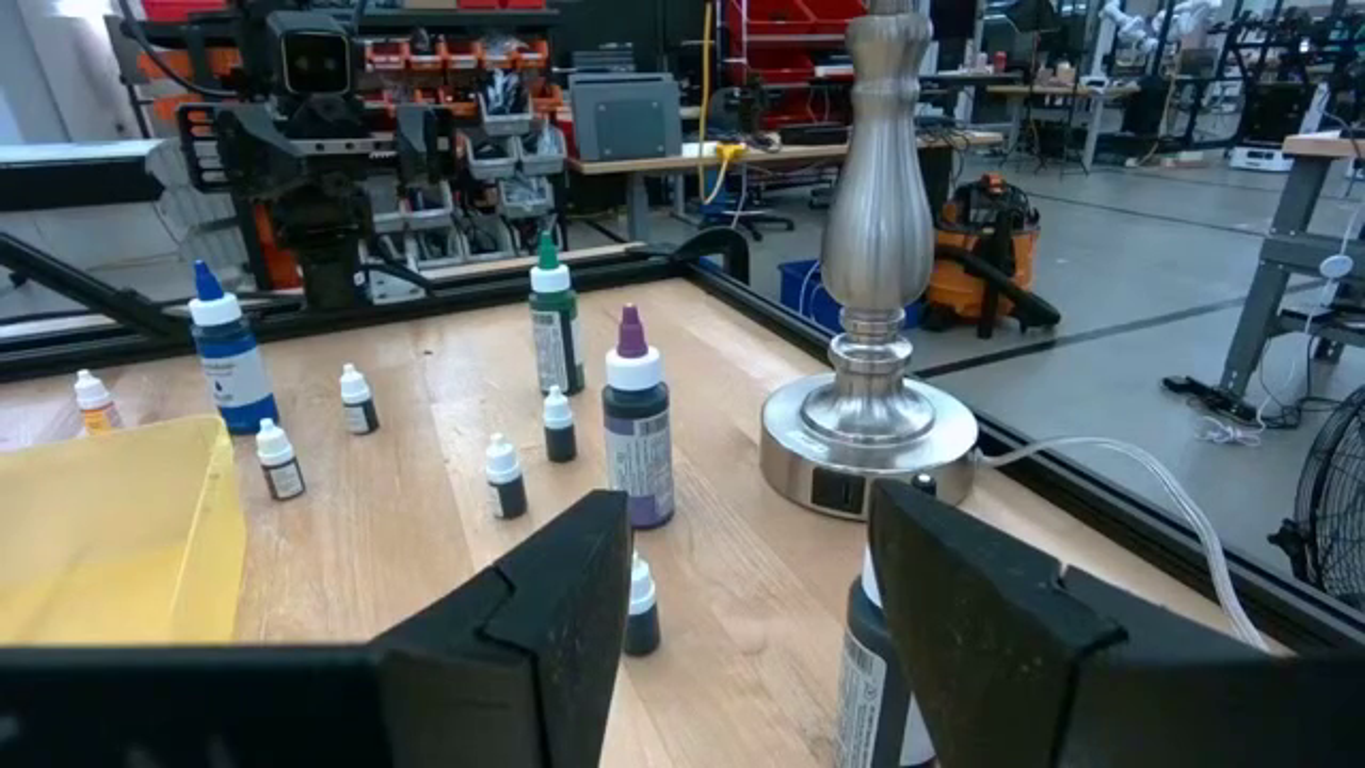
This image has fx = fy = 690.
Moving a pointer rightward across the image, is the pale whitish cap at pixel (92, 395) reached after the white cap at pixel (504, 468)? No.
If a finger tracing straight across the picture must touch the white cap at pixel (504, 468) before the pale whitish cap at pixel (92, 395), does it start from the right or left? Right.
